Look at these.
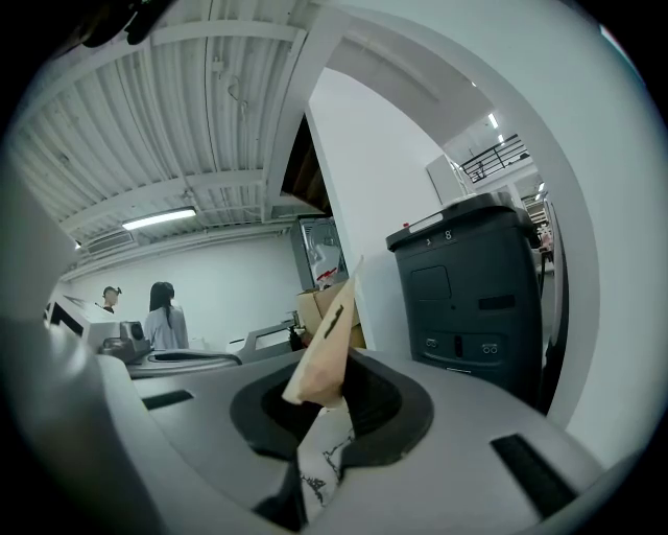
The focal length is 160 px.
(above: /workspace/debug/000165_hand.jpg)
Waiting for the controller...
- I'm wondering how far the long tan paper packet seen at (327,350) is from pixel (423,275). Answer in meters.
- 0.6 m
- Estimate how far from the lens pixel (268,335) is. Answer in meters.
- 1.3 m
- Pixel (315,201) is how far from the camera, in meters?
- 2.4 m
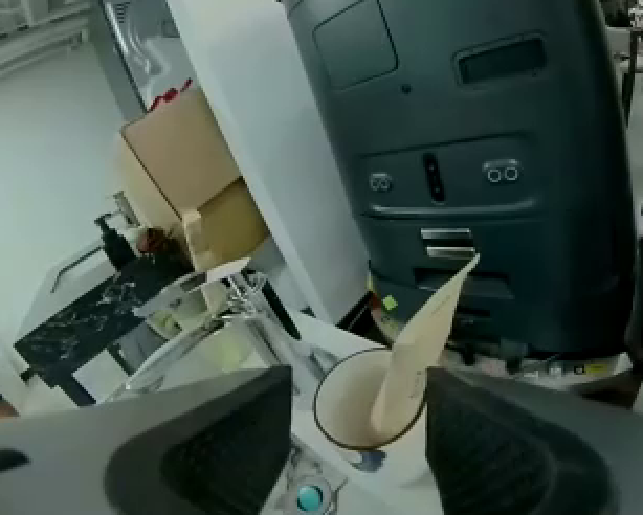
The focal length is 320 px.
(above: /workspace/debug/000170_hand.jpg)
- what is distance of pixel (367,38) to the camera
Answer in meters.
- 0.4 m
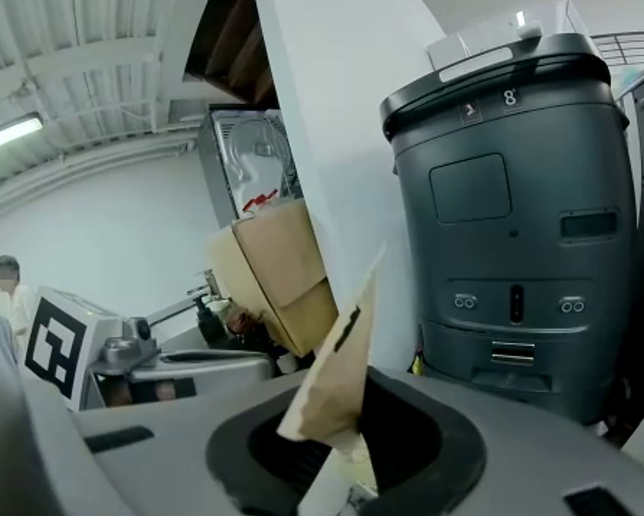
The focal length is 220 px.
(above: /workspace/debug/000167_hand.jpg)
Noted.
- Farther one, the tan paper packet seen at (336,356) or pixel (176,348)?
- pixel (176,348)
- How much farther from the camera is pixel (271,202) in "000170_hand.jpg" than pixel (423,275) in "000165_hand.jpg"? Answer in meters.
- 0.2 m
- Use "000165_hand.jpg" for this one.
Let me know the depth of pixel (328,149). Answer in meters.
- 0.9 m
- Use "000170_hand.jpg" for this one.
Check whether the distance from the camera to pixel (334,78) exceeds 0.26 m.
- yes
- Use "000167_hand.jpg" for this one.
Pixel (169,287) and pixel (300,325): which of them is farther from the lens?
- pixel (169,287)
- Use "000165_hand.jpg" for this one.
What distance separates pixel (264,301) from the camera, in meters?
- 3.0 m
